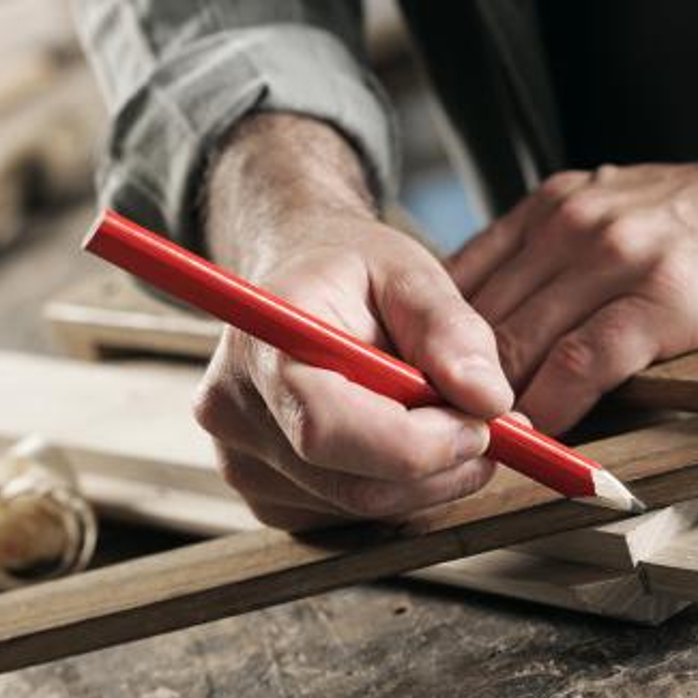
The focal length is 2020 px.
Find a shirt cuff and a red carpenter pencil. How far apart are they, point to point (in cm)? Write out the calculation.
Shirt cuff: at (222, 102), depth ≈ 70.1 cm
Red carpenter pencil: at (338, 353), depth ≈ 53.4 cm
Gap in the image plane ≈ 9.6 cm
Depth gap = 70.1 − 53.4 = 16.7 cm
Straight-line distance = √(gap in the image plane² + depth gap²) = √(9.6² + 16.7²) = 19.3 cm
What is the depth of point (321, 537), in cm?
58.3
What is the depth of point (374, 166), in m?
0.743
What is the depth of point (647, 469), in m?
0.559
